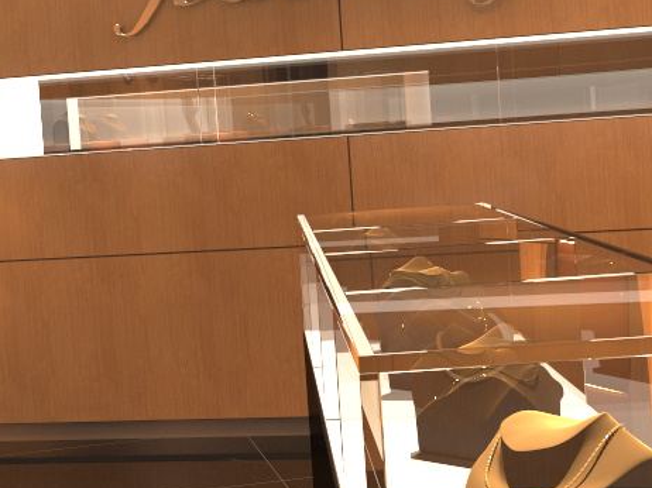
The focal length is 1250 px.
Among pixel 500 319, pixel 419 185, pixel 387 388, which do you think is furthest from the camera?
pixel 419 185

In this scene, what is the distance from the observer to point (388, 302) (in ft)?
6.47

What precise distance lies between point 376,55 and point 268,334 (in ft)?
4.72

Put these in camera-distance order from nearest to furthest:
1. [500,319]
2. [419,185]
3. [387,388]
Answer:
[387,388] → [500,319] → [419,185]

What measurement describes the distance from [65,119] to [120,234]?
2.09ft

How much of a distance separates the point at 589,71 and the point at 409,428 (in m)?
4.48

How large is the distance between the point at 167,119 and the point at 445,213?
266 cm

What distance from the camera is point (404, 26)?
19.2 feet

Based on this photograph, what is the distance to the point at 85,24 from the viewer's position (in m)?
6.06

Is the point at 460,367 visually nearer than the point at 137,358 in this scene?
Yes

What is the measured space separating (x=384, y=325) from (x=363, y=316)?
0.30 ft

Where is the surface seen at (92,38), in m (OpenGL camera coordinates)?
(-1.15, 1.01, -6.06)

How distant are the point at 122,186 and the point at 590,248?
3.90 meters

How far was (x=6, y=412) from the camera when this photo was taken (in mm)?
6320

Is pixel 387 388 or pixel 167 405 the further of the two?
pixel 167 405

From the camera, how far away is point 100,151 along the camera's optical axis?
6.12 m

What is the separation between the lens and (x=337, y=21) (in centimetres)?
589

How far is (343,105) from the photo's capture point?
5.94 metres

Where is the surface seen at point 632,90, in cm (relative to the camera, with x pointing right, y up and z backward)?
(139, 70, -576)

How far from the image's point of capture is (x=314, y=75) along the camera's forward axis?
19.5 feet

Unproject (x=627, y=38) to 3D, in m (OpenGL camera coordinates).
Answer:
(1.36, 0.93, -5.74)

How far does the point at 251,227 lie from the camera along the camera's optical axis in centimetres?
605

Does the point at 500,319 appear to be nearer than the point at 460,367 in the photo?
No
